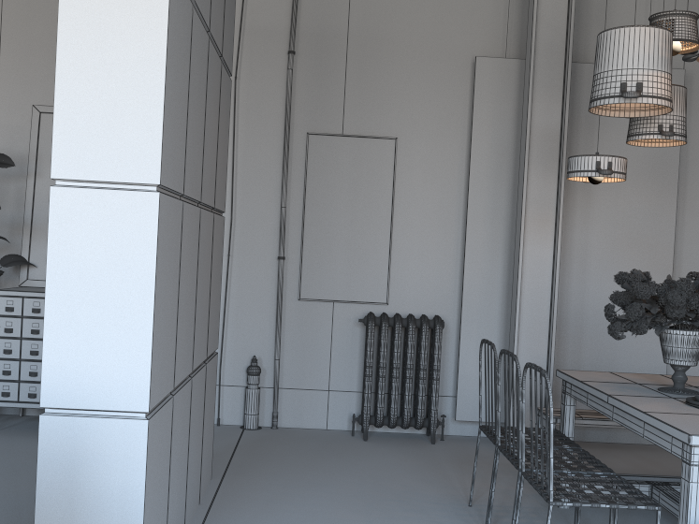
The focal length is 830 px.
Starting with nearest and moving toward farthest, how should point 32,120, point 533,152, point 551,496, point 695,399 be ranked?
1. point 551,496
2. point 695,399
3. point 533,152
4. point 32,120

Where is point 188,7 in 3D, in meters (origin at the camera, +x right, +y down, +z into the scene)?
(-0.65, -1.03, 3.37)

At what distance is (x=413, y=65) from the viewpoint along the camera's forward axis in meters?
6.63

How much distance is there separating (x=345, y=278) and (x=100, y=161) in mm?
3783

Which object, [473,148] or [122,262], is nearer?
[122,262]

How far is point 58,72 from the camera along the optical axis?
9.70ft

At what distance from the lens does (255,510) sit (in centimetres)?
446

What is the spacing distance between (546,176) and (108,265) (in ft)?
12.8

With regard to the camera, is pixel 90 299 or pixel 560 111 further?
pixel 560 111

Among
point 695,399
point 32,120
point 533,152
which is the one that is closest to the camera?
point 695,399

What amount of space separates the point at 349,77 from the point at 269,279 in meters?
1.73

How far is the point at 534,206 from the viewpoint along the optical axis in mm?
6042

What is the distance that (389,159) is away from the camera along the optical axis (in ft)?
21.7

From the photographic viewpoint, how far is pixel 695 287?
4.29m

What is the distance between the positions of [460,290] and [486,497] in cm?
207

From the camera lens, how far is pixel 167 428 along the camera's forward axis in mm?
3369

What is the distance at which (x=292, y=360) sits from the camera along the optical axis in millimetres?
6614

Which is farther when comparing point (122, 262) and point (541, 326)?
point (541, 326)

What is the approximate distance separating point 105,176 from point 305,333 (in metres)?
3.79

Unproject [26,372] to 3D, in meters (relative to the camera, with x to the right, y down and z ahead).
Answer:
(-2.29, 0.79, 5.88)

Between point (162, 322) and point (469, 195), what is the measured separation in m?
3.79

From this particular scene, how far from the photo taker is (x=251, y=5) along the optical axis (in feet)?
21.6

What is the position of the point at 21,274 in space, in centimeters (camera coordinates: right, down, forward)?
(-253, 10, 638)
